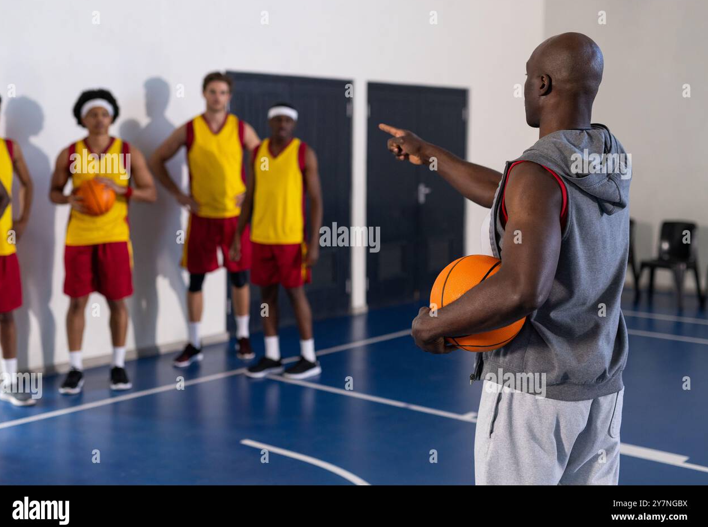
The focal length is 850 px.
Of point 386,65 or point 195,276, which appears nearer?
point 195,276

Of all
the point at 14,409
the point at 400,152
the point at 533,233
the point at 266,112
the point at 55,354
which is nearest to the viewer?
the point at 533,233

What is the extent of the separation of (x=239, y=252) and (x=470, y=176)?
143 inches

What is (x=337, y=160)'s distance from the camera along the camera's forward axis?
24.5 ft

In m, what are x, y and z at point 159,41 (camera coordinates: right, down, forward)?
(-1.37, -1.57, 5.98)

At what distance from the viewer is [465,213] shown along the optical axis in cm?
898

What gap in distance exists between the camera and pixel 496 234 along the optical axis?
1.71 metres

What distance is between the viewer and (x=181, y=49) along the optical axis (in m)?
6.13

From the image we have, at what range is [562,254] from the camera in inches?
65.1

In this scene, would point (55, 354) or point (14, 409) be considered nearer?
point (14, 409)

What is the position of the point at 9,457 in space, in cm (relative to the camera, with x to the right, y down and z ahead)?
(-161, 91, 395)

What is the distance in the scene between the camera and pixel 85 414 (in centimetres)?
464

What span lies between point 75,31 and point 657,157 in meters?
6.11

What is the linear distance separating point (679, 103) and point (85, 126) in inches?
243

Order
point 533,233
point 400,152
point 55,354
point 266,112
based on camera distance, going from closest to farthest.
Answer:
1. point 533,233
2. point 400,152
3. point 55,354
4. point 266,112

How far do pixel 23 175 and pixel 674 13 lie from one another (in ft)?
22.0

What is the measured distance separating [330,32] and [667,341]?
12.2ft

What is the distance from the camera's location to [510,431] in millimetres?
1750

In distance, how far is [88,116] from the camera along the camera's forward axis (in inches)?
203

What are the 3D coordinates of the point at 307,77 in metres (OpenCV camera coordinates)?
(-0.39, -1.55, 7.05)

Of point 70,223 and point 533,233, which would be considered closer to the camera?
point 533,233

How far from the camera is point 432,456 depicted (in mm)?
3992

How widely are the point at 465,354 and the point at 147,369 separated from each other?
2.29 m
